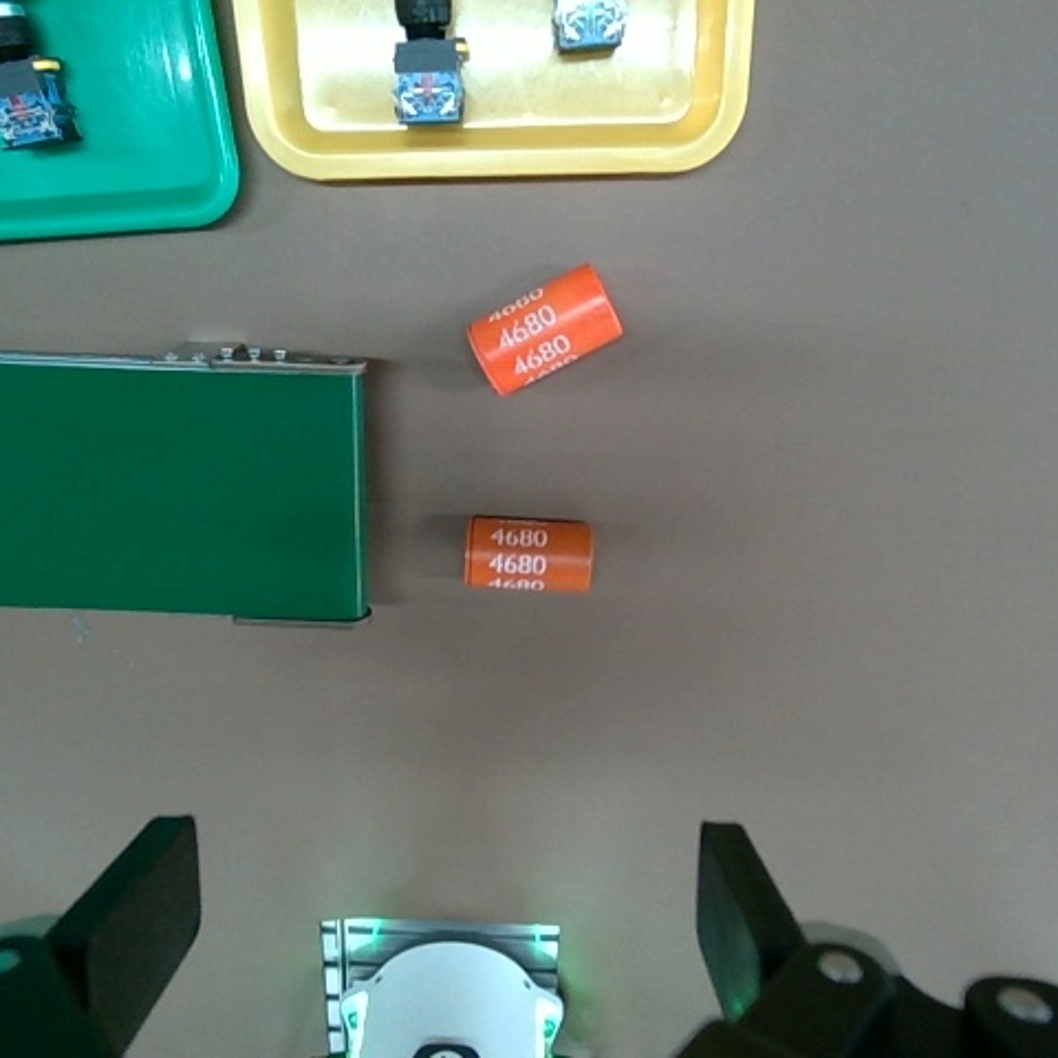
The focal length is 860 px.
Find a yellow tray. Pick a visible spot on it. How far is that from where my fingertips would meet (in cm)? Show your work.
Where the fingertips would meet: at (456, 843), depth ≈ 16.4 cm
Yellow tray: at (646, 109), depth ≈ 47.2 cm
Ahead = object depth - fingertip depth = 47.2 - 16.4 = 30.8 cm
Right of the fingertips ≈ 8.6 cm
Down from the fingertips ≈ -29.6 cm
Straight-line distance = √(ahead² + right² + down²) = √(30.8² + 8.6² + (-29.6)²) = 43.6 cm
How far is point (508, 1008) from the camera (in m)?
0.673
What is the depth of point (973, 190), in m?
0.488
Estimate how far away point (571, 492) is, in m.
0.561
